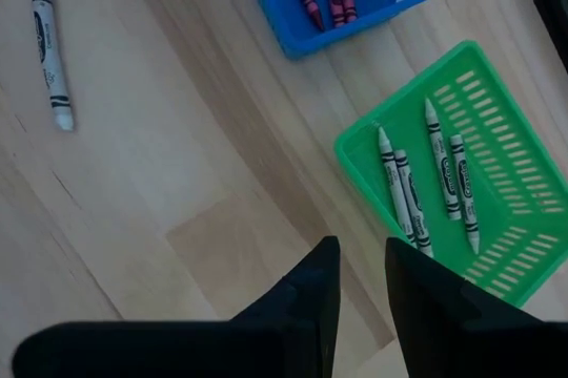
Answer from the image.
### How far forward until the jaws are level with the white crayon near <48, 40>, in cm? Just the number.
11.8

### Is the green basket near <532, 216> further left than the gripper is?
no

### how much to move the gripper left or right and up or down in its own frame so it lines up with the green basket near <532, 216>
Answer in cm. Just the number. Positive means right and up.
(13.8, -5.1)

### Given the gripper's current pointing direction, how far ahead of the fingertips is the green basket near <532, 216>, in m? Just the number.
0.135

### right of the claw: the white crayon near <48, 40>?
no

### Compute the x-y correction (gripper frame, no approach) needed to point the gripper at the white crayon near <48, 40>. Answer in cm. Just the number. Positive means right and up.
(-17.4, 6.8)

